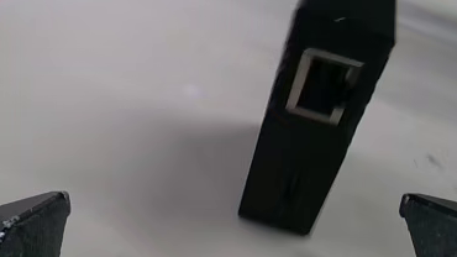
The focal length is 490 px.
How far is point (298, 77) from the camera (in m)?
0.10
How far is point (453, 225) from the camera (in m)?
0.09
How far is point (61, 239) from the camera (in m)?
0.09
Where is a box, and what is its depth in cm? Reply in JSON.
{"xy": [321, 94], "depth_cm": 10.3}
